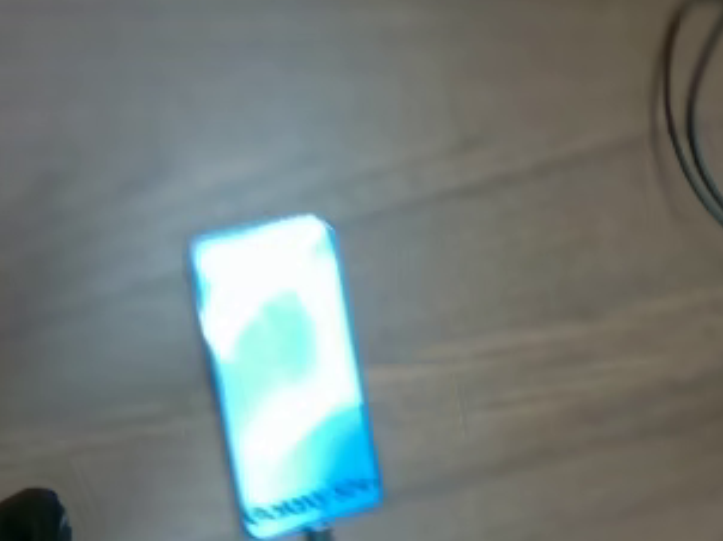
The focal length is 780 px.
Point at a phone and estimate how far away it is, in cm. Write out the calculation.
Location: (271, 307)
Edge pixels: (257, 223), (312, 524)
Size in pixels = √((312 - 257)² + (524 - 223)²) = 306 px
Physical size ≈ 16.0 cm
Distance = focal length · physical size / size in pixels = 780 · 16.0 / 306 = 40.8 cm
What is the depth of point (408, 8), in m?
0.46
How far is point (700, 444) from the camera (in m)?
0.52
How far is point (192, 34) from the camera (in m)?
0.41
